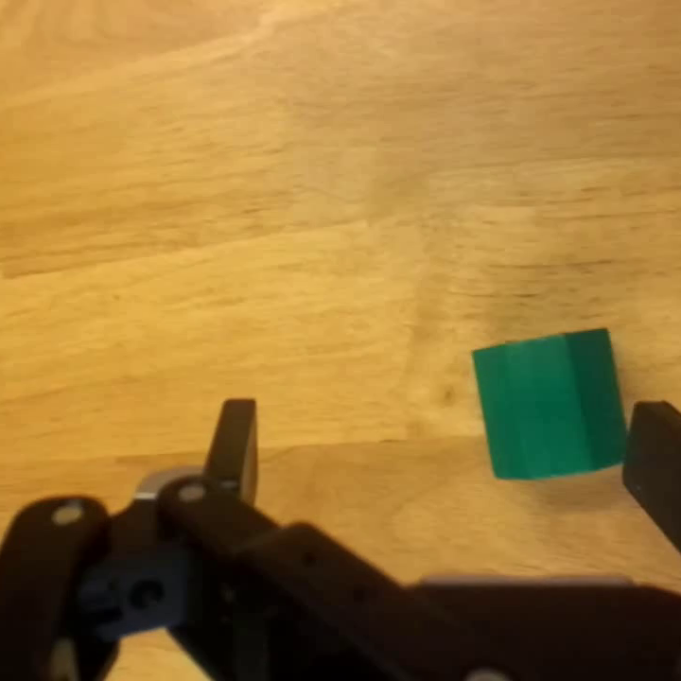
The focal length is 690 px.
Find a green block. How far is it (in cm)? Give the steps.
Pixel: (546, 376)
Opposite edges: (540, 339), (563, 474)
Apparent size = sqrt((563 - 540)**2 + (474 - 339)**2) = 137 px
True size ~ 3.6 cm
Depth = focal length * true size / apparent size = 690 * 3.6 / 137 = 18.1 cm
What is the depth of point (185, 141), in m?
0.262
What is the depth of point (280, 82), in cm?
25.0
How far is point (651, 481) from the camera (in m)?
0.150
